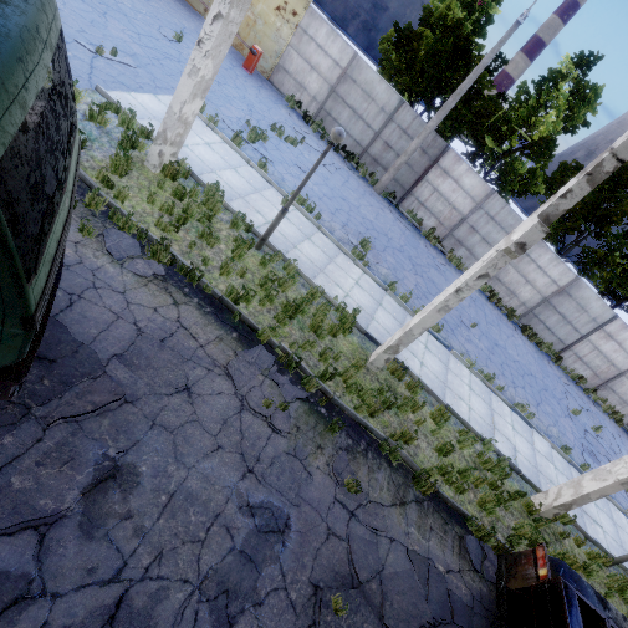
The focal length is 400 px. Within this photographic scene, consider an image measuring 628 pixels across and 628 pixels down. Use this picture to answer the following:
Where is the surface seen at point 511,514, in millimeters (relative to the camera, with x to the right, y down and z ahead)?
(4920, 4972, 9291)

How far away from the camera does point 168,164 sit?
9830 mm

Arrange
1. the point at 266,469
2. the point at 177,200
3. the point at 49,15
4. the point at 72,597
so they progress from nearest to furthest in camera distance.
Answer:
the point at 49,15, the point at 72,597, the point at 266,469, the point at 177,200

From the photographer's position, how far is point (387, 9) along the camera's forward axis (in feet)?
228

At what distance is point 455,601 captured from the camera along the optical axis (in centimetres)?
657

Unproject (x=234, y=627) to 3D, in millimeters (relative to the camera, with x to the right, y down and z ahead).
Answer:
(-919, 3689, 4567)

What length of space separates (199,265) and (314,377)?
3.30 m

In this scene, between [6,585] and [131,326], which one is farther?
[131,326]

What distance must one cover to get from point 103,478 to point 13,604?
4.43ft

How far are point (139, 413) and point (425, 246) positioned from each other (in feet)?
54.8

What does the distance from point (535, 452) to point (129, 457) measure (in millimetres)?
12239

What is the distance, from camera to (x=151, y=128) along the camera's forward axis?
10.9 metres

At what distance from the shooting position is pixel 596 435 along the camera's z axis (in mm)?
16988

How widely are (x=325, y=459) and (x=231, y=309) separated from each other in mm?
3415

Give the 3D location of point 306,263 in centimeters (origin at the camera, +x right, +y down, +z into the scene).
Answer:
(-16, -139, 1123)

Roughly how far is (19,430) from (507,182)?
75.3ft

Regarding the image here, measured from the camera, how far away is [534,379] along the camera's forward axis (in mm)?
16797

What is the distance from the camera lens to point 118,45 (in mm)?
12907

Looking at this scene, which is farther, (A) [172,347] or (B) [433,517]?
(B) [433,517]

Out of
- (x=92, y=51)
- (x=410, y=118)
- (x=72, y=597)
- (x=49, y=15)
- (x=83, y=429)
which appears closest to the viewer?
(x=49, y=15)

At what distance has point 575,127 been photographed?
19872mm

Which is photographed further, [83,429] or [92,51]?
[92,51]

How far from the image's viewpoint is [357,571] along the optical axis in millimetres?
5832
